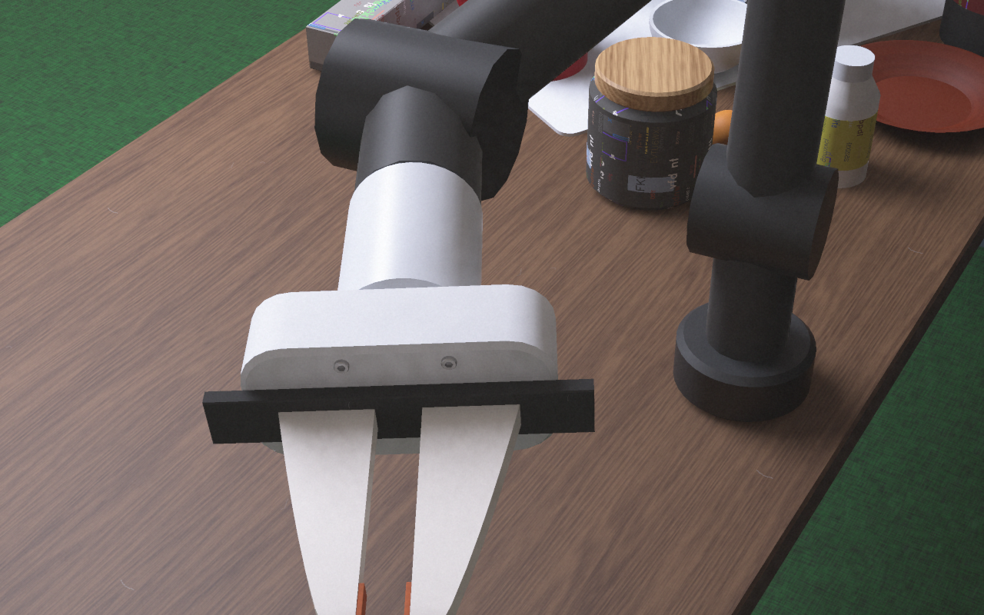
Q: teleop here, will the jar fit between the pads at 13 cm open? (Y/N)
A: Y
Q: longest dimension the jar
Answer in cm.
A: 12.2
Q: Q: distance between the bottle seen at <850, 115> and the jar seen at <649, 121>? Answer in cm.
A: 14.7
